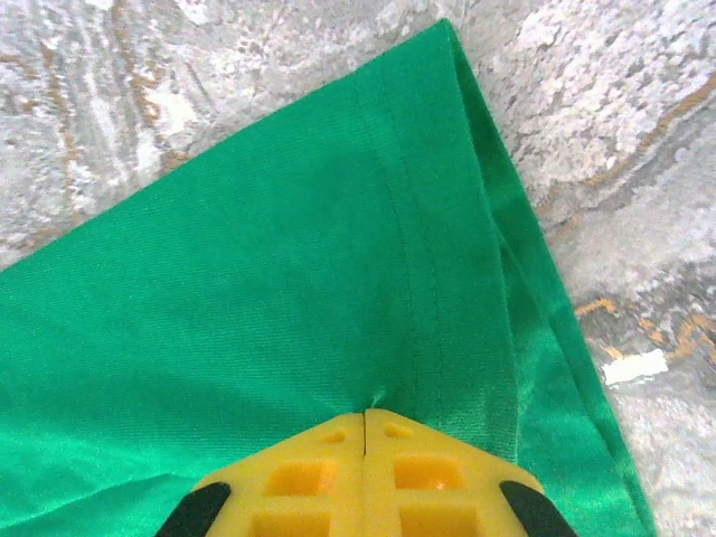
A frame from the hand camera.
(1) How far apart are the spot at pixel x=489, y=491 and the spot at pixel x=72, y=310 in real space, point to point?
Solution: 12.6 cm or so.
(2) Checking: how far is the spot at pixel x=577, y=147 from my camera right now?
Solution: 9.4 cm or so.
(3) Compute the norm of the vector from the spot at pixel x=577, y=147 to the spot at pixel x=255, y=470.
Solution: approx 9.0 cm
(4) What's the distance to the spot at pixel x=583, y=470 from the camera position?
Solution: About 11.0 cm.
